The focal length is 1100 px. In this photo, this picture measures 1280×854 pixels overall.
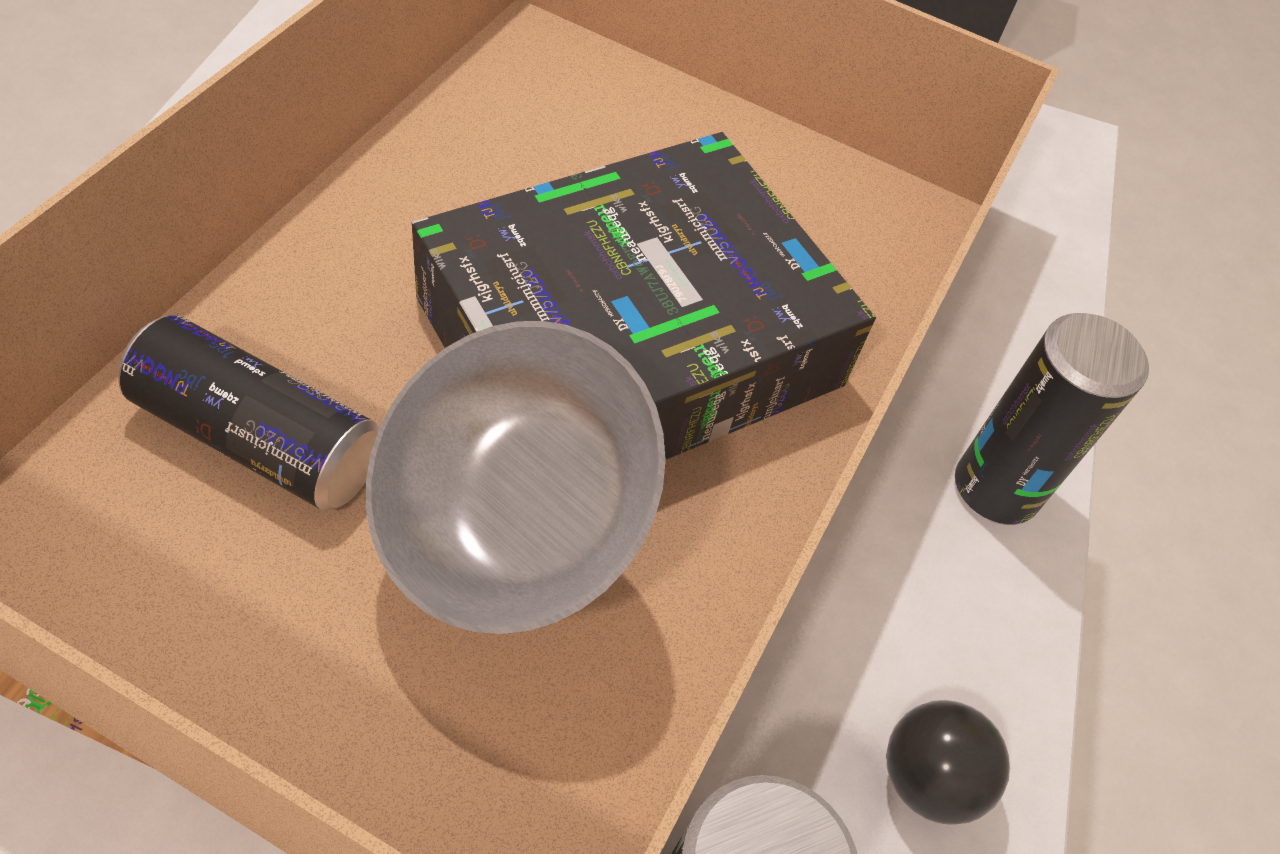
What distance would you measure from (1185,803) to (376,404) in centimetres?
103.4

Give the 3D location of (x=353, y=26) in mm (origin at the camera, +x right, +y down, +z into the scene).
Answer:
(-178, -248, 683)

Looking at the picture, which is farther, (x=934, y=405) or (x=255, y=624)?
(x=934, y=405)

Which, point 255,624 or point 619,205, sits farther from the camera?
point 619,205

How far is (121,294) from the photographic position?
1.986 ft

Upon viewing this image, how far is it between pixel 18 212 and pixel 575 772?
4.331 ft

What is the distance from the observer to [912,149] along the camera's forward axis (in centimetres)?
78.6

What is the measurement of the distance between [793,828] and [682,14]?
0.596 m

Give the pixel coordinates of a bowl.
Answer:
(515,477)

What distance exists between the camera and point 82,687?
43.7 centimetres

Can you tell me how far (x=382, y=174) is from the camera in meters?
0.734

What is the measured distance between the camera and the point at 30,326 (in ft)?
1.820

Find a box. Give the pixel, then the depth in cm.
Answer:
[657,283], 61.9 cm

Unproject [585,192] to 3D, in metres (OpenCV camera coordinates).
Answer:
(-0.032, -0.139, 0.653)

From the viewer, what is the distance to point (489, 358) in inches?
21.15

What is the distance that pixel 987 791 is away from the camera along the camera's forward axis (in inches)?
19.64

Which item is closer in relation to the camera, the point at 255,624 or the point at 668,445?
the point at 255,624

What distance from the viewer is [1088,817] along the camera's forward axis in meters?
1.182

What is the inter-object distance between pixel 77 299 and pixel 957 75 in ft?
1.812
